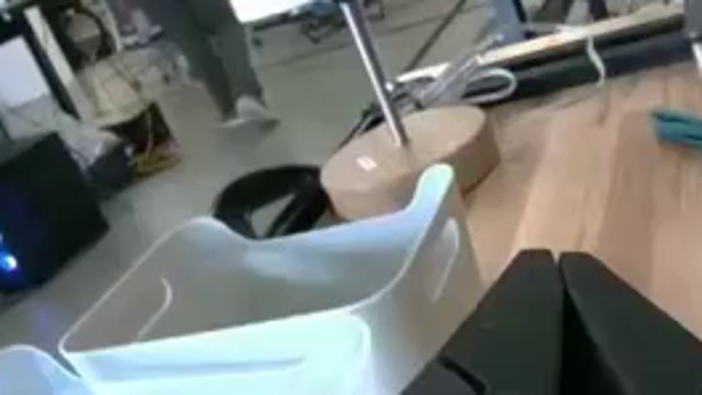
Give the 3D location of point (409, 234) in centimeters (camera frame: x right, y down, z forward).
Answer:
(3.5, 2.1, 49.7)

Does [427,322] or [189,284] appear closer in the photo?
[427,322]

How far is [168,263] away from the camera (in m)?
0.536

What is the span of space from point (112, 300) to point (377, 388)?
185mm

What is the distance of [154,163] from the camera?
468.7 centimetres

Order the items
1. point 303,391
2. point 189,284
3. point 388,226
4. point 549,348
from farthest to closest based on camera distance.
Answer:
point 189,284 > point 388,226 > point 303,391 > point 549,348

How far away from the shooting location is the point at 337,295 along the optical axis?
1.752ft

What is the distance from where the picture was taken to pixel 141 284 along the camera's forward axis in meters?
0.517

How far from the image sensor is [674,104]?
627 millimetres

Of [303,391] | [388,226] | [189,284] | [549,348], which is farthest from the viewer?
[189,284]

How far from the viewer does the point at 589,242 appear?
1.640 feet

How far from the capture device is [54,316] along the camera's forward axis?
3.297 metres

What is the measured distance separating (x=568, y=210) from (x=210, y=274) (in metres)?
0.229

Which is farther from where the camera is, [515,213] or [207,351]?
[515,213]

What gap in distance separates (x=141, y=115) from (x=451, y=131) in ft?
14.348

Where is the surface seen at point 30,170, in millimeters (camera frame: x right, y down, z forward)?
(-1273, -113, 3696)

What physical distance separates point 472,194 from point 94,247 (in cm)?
343.7

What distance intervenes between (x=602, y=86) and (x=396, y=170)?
21.4cm

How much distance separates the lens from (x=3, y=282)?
3.692 metres

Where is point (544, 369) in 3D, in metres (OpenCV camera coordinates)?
(0.017, 0.015, 0.073)

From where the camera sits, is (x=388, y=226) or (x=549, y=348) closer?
(x=549, y=348)

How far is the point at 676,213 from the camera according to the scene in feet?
1.601

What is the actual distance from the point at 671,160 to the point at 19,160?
347.5cm
